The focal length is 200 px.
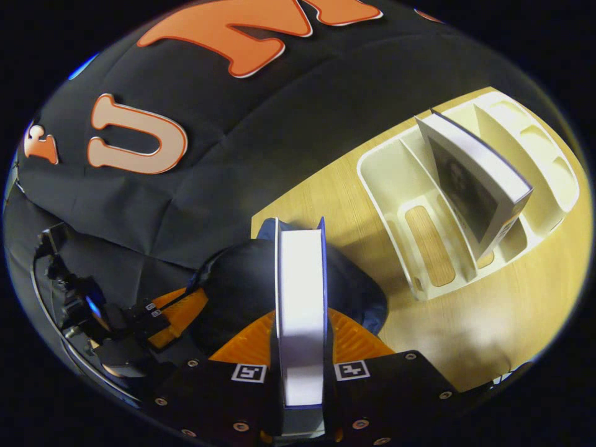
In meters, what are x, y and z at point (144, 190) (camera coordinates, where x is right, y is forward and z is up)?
(-0.487, 0.484, 0.123)

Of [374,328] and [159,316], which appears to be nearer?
[159,316]

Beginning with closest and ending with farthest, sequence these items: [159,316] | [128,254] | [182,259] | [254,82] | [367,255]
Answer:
[159,316] < [254,82] < [367,255] < [128,254] < [182,259]

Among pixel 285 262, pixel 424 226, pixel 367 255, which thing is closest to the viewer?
pixel 285 262

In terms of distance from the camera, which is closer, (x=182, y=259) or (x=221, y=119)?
(x=221, y=119)

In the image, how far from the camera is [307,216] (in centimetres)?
57.9

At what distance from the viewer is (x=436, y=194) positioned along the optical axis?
326mm

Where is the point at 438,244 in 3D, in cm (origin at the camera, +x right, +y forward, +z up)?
(26.9, 30.9, -4.3)

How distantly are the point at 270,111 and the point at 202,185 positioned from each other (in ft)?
1.046

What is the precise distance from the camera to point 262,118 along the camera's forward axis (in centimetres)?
36.9

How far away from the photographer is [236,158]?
46.9 cm

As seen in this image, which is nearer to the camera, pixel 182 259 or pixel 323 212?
pixel 323 212

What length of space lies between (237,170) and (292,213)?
22.7cm

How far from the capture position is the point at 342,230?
0.486 m

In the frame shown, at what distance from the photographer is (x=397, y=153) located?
258 millimetres

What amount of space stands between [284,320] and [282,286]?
0.088 feet

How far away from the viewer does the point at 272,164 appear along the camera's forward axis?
533mm

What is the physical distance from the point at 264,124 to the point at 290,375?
472mm

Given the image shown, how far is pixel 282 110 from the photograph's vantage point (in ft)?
1.171

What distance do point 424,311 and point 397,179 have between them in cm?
28.1

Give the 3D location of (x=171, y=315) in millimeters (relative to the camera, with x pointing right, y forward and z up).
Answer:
(-173, 203, -142)

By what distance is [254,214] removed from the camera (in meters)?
0.756

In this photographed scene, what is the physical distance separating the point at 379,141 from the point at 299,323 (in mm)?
551
